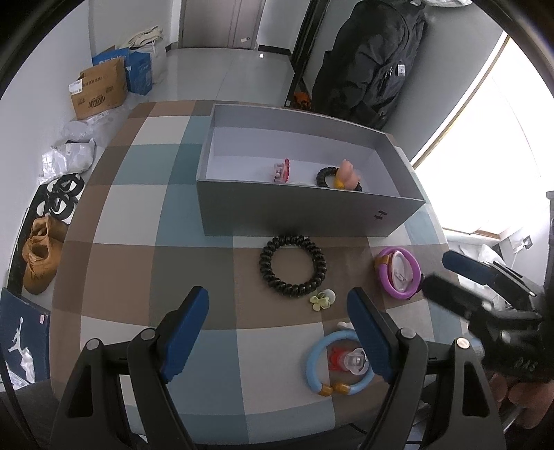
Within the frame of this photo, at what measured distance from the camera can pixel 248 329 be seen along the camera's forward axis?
0.136 m

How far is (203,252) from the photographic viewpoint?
0.509 ft

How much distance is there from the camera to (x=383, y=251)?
18.3 centimetres

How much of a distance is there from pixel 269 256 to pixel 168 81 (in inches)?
60.92

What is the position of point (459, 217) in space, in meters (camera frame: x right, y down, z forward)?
(0.767, -0.079, 0.646)

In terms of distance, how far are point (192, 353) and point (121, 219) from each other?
0.124m

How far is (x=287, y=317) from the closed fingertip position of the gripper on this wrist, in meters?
0.029

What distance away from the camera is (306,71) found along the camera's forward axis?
107.9 cm

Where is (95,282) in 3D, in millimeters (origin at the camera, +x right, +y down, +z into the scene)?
(-141, 36, 119)

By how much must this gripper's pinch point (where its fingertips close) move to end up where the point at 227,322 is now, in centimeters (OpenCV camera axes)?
(-3.3, 2.4, 0.5)

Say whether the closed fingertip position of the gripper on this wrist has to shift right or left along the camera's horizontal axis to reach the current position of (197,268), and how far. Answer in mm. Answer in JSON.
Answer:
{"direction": "left", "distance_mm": 58}

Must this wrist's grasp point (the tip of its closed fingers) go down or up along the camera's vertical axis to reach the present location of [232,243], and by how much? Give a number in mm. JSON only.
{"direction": "up", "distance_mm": 29}

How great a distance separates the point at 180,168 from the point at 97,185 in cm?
9.4

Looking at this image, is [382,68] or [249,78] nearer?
[382,68]

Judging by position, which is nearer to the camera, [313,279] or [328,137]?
[313,279]

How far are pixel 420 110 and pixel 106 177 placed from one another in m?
0.575

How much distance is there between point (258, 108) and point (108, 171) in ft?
0.549

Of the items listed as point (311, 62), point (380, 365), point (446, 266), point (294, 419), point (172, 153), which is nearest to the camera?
point (380, 365)

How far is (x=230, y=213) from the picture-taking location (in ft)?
0.459

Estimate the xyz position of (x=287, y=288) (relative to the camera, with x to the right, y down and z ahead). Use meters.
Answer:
(0.008, 0.037, 0.149)

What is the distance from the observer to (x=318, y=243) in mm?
180

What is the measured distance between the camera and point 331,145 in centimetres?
20.6

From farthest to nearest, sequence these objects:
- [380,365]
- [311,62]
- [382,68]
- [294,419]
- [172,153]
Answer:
[311,62] > [382,68] > [172,153] > [294,419] > [380,365]

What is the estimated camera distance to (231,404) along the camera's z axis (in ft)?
0.350

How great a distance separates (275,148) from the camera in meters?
0.204

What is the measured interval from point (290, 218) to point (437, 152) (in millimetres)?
454

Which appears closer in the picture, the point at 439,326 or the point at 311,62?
the point at 439,326
